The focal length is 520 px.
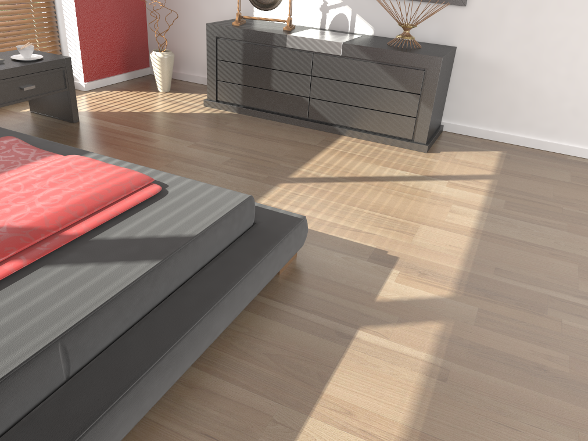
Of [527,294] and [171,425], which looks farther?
[527,294]

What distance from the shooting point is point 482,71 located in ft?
11.7

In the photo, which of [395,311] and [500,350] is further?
[395,311]

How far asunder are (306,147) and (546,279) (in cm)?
169

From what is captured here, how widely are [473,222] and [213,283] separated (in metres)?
1.47

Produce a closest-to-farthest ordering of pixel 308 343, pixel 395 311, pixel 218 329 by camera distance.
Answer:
1. pixel 218 329
2. pixel 308 343
3. pixel 395 311

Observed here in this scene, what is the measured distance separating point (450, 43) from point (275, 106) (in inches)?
51.1

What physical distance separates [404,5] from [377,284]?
95.4 inches

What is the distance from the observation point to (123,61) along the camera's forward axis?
4.45 metres

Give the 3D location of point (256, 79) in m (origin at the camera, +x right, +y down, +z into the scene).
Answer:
(-0.27, -1.02, 3.72)

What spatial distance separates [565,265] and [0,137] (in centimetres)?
246

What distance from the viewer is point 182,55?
4568mm

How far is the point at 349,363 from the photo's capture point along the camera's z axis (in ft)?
5.31

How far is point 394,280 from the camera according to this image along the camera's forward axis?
2.04 meters

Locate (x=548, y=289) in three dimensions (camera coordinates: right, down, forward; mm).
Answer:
(1019, 274, 2062)

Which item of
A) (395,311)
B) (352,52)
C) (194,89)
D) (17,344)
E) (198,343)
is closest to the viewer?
(17,344)

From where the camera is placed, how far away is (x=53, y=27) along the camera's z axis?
3.95 metres

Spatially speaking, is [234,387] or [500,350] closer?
[234,387]

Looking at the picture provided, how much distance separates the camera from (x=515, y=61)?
346 cm

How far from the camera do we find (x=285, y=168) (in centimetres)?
298

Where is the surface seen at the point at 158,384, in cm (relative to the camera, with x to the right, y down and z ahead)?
(-35, 42, 133)

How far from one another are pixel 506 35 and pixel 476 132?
2.20 feet

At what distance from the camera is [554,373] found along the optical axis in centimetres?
164
